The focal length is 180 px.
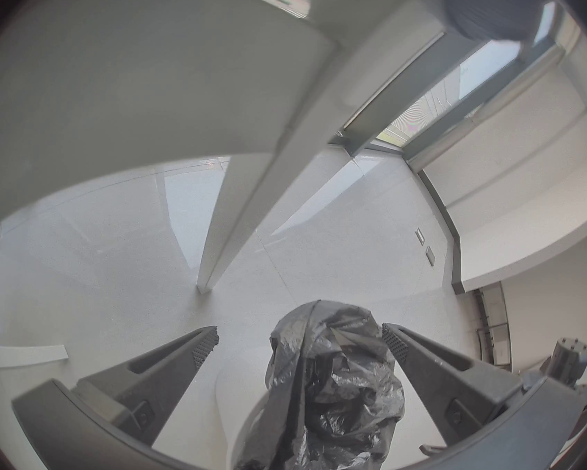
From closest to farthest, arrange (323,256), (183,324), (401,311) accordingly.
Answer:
(183,324), (323,256), (401,311)

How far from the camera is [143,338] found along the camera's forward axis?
0.759 ft

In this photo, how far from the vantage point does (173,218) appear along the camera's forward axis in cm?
35.2

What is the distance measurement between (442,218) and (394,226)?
1723mm

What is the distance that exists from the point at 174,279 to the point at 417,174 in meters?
2.712

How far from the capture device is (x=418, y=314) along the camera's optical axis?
0.717 metres

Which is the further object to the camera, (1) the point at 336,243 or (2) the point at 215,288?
(1) the point at 336,243

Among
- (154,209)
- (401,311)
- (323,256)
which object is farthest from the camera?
(401,311)

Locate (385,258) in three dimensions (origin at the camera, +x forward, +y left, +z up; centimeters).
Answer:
(73.0, -40.2, -10.1)

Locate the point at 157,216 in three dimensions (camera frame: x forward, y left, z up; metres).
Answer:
(0.334, 0.296, 0.043)

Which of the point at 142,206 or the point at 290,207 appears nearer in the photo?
the point at 142,206

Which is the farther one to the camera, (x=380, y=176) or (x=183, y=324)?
(x=380, y=176)

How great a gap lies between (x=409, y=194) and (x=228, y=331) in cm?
167.1

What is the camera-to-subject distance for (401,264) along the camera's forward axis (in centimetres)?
79.7

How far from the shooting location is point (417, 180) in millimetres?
1878

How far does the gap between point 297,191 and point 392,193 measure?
0.861 metres

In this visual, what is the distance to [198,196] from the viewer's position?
410 millimetres

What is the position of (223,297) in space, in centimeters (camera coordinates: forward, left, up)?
(34.7, 14.5, -12.9)

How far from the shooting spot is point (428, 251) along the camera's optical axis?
1.096 m

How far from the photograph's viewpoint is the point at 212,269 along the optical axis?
20.8cm

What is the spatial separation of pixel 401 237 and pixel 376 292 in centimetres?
47.5

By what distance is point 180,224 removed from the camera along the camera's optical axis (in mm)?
358

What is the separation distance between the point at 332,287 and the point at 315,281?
65 millimetres
